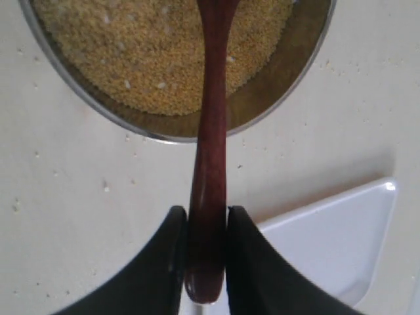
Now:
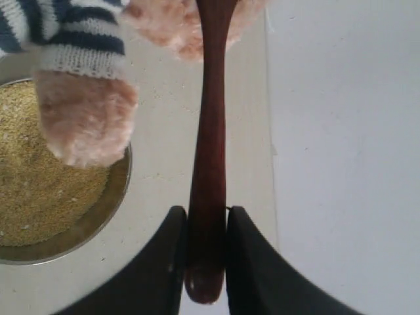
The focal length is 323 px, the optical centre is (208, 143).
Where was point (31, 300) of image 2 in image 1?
[152, 199]
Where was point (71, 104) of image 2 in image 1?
out of view
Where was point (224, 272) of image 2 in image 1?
on the gripper
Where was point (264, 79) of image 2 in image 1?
out of view
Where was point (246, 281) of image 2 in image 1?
on the gripper
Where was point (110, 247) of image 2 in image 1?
[251, 153]
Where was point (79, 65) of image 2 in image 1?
out of view
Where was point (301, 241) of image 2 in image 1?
out of view
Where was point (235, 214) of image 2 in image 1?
on the gripper
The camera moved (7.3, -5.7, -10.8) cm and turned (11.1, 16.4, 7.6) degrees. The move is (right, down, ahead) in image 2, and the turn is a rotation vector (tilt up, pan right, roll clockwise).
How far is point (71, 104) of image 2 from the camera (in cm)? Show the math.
Match in image 1: out of view, so can't triangulate
Depth by eye ≈ 15.1 cm
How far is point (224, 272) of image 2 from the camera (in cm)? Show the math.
Match in image 1: it moves with the camera, so can't triangulate
Depth by eye ≈ 10.4 cm
